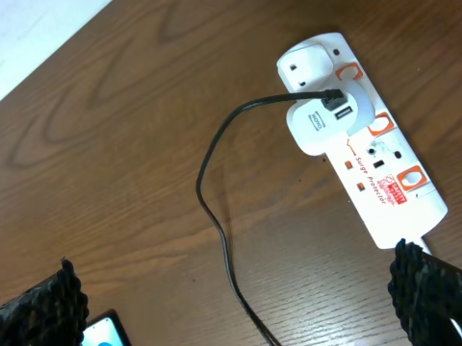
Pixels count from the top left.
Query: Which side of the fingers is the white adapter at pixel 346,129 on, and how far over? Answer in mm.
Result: right 98 millimetres
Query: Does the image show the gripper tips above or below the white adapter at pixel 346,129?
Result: below
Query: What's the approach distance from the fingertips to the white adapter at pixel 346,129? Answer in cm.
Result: 17.9 centimetres
